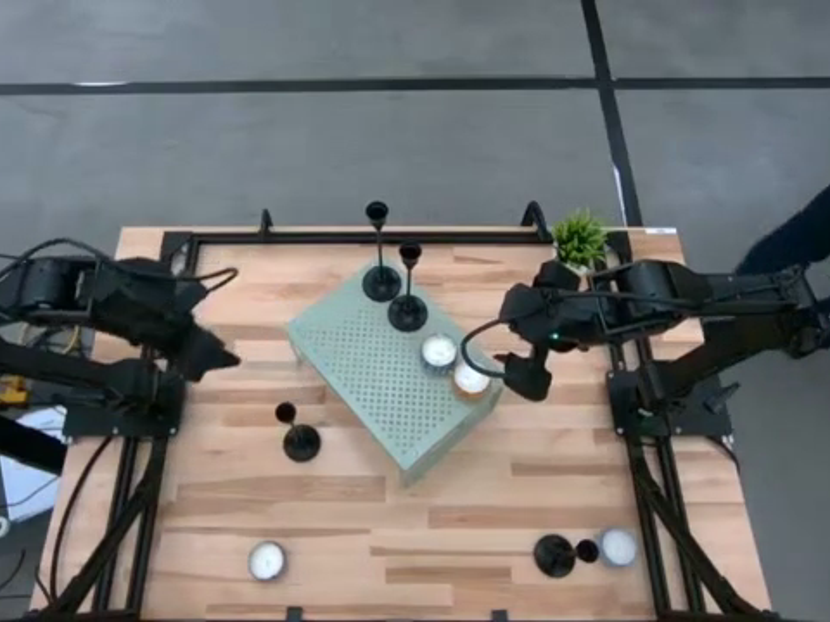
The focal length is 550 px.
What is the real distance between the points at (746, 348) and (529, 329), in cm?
35.2
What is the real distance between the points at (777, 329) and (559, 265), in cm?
27.9
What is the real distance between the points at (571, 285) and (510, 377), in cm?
16.1
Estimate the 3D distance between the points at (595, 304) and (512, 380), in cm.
15.4
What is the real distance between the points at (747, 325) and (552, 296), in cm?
34.2
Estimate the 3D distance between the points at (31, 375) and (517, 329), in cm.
72.8
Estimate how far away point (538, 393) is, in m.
0.71
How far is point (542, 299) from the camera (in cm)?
61.3
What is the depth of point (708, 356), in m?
0.81
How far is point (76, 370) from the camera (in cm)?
87.4
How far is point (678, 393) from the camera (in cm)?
87.8
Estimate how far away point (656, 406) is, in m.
0.91
